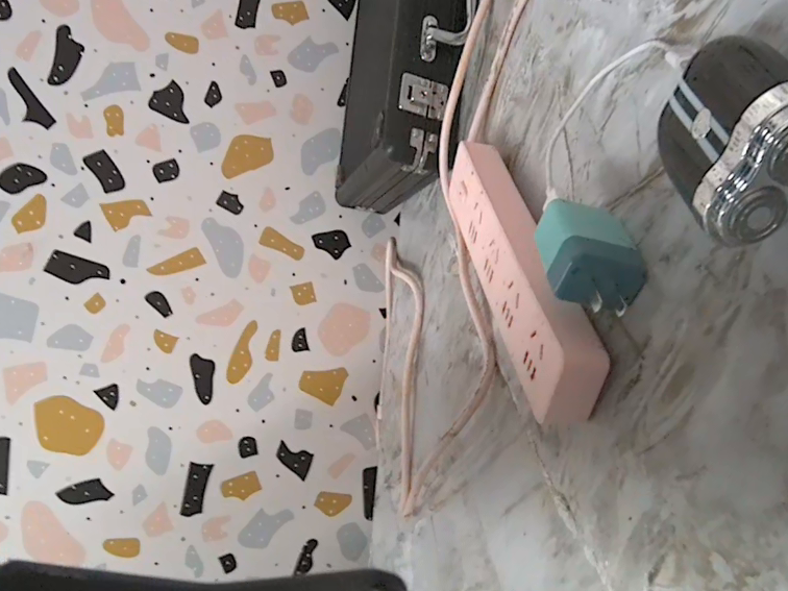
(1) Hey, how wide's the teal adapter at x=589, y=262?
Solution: Probably around 5.6 cm.
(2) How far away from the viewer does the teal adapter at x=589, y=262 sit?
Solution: I'd estimate 31.7 cm.
